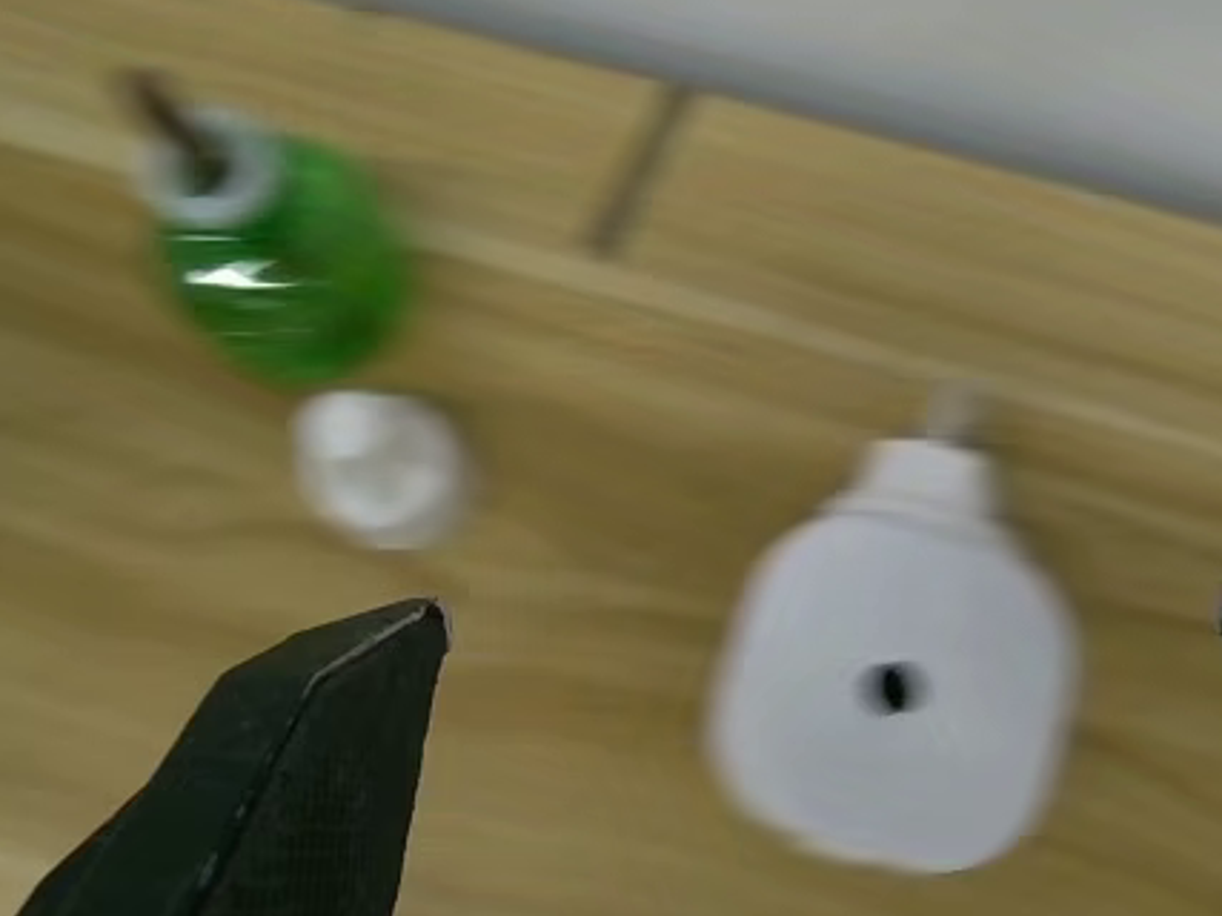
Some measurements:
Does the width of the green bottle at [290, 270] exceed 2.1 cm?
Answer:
yep
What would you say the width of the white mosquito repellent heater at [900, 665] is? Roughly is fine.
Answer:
roughly 7 cm
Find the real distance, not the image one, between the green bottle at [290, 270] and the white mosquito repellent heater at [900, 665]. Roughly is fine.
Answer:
roughly 13 cm
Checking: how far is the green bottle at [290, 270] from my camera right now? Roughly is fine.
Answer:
roughly 20 cm
